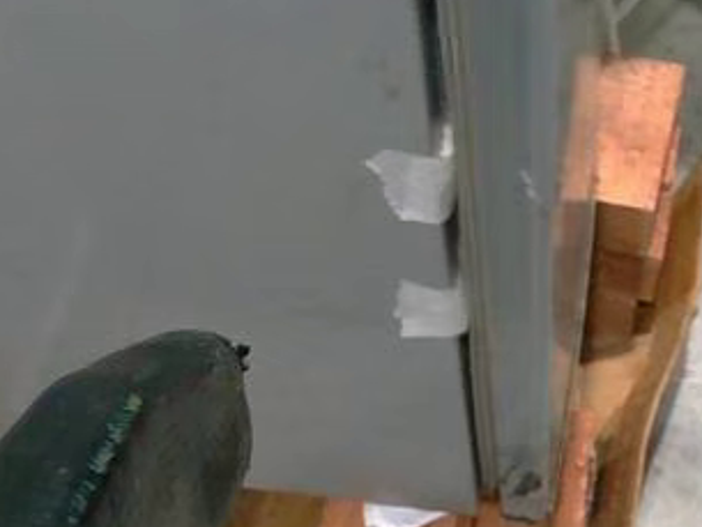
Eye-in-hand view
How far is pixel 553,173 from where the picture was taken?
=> Maybe 353 mm.
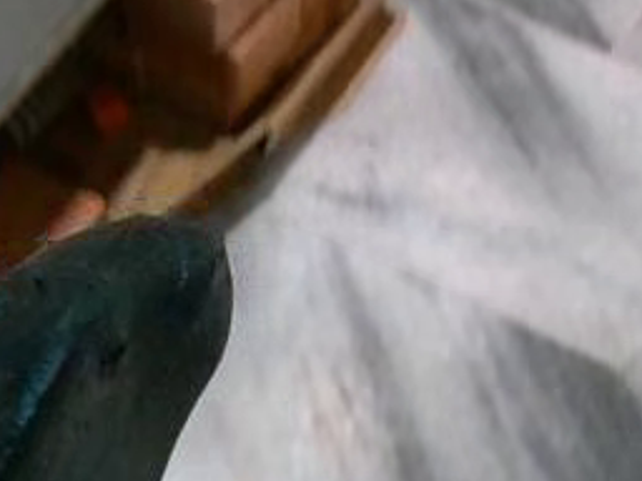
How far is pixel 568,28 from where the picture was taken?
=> Maybe 1012 mm.
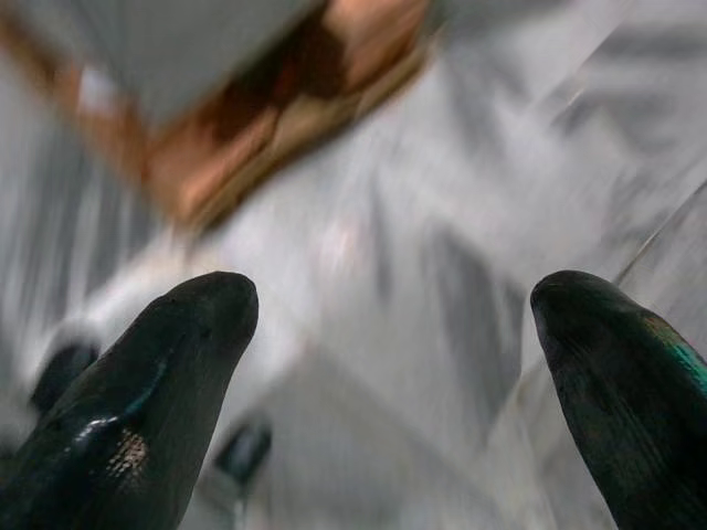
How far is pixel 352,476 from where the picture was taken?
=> Maybe 662 mm.
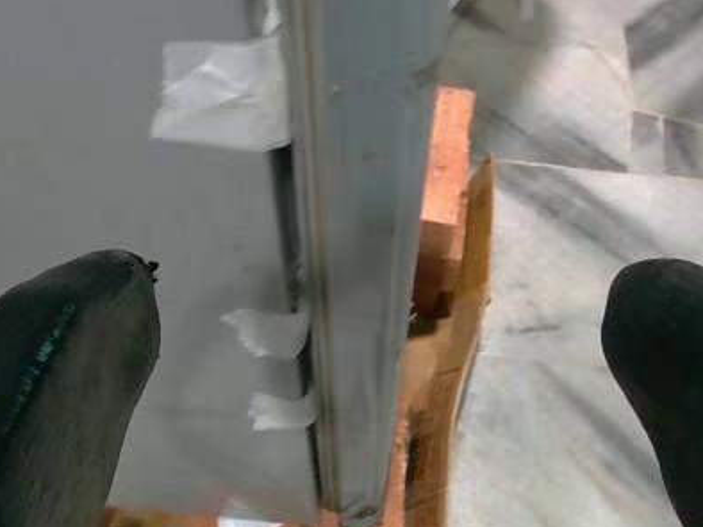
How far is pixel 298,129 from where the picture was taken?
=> Maybe 179 mm.
